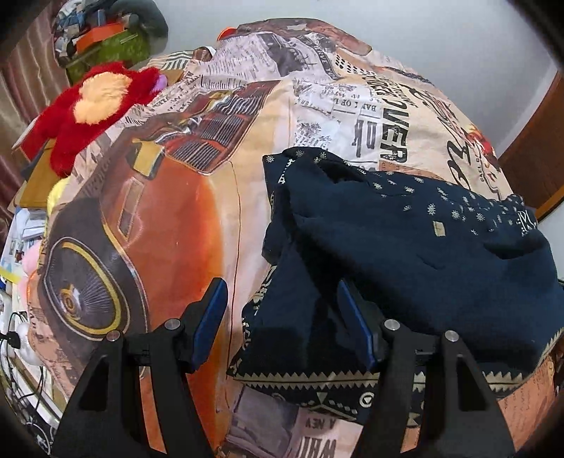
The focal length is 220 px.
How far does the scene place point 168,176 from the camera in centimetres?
16.8

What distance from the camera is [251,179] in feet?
0.757

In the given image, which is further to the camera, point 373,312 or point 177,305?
point 177,305

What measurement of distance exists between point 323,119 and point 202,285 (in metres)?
0.254

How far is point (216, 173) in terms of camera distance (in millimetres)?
206

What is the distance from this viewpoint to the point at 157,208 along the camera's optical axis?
155 millimetres

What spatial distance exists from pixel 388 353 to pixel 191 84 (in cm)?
39.9

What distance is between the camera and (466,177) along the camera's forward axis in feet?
0.854

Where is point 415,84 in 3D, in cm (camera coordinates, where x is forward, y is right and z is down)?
(41.2, 35.9, -38.6)

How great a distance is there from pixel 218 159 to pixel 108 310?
17.9cm

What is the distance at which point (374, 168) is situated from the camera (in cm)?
25.8

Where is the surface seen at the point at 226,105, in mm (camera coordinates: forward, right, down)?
(252, -75, -162)

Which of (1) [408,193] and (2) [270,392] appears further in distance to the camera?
(1) [408,193]

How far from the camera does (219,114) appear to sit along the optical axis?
24.0 centimetres

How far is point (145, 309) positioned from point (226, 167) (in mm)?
158

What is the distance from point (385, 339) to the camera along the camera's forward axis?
68 millimetres

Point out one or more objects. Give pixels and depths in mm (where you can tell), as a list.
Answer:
- dark navy patterned cotton garment (416, 240)
- green box (106, 49)
- newspaper-and-car printed bedsheet (183, 197): 173 mm
- red plush toy (88, 106)
